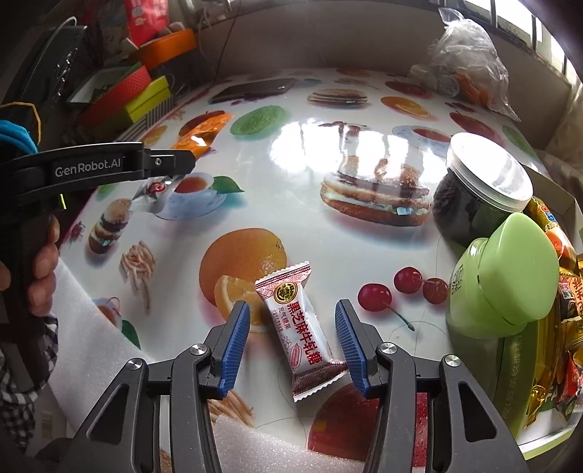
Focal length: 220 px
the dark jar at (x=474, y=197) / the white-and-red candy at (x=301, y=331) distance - 0.126 m
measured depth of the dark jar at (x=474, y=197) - 0.098 m
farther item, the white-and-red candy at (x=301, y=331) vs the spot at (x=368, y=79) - the spot at (x=368, y=79)
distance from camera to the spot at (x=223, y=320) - 0.136 m
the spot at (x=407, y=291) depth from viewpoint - 0.124 m
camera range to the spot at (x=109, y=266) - 0.182 m
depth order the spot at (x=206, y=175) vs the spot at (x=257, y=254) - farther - the spot at (x=206, y=175)
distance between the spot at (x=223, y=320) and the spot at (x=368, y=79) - 0.479 m
